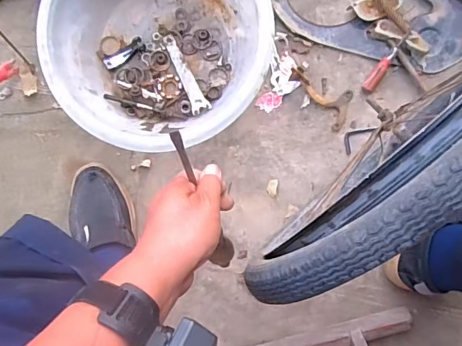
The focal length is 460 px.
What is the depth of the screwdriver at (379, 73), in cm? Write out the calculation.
Edge pixels: (397, 48), (364, 92)
Real size across the line of sight: about 9.1 cm
Apparent size = sqrt((397 - 364)^2 + (92 - 48)^2) = 55 px
Distance = focal length * real size / apparent size = 460 * 9.1 / 55 = 76.1 cm
